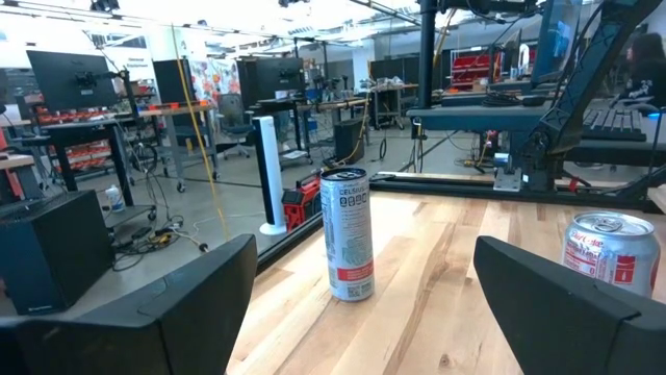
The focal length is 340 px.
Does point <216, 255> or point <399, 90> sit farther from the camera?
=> point <399, 90>
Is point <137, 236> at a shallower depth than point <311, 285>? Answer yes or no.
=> no
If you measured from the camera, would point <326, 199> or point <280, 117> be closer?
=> point <326, 199>
